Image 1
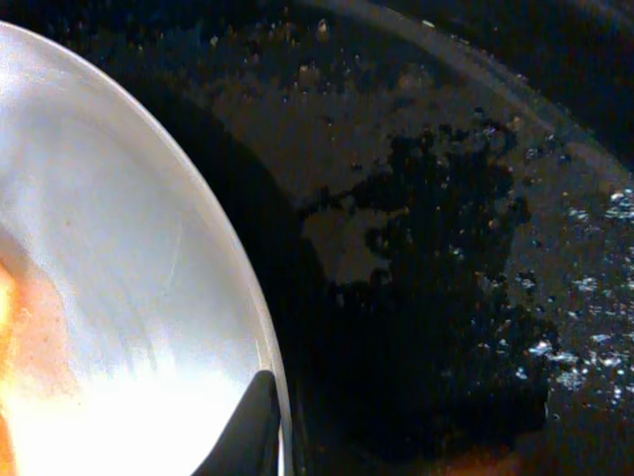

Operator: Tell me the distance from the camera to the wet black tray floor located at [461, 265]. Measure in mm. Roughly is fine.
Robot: 93 millimeters
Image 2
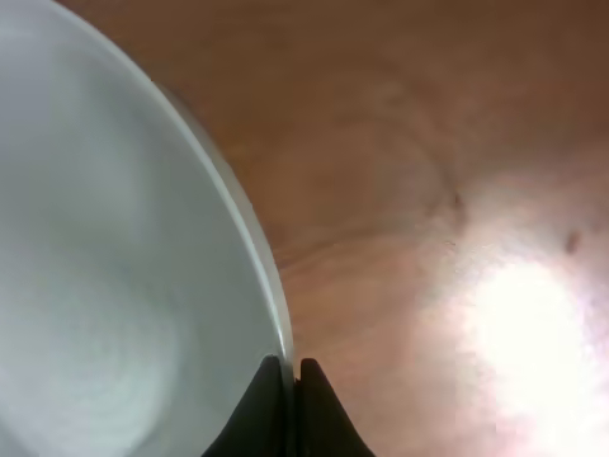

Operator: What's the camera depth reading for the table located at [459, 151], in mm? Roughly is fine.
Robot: 304 millimeters
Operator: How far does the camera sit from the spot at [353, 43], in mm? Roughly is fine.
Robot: 285 millimeters
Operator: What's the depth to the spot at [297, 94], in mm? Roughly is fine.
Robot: 290 millimeters
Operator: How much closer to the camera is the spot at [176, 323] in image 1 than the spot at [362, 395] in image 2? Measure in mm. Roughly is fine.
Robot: 232 millimeters
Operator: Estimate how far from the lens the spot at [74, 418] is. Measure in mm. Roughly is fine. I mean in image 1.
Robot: 118 millimeters
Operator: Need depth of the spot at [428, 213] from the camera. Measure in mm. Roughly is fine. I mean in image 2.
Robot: 313 millimeters
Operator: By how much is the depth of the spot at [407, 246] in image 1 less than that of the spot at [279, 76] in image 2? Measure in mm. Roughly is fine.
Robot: 192 millimeters
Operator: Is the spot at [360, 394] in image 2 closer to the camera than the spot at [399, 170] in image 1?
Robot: no
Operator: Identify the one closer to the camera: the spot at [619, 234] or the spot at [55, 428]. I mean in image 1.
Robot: the spot at [619, 234]
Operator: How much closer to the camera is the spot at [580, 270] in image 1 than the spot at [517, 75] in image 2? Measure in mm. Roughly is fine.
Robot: 207 millimeters
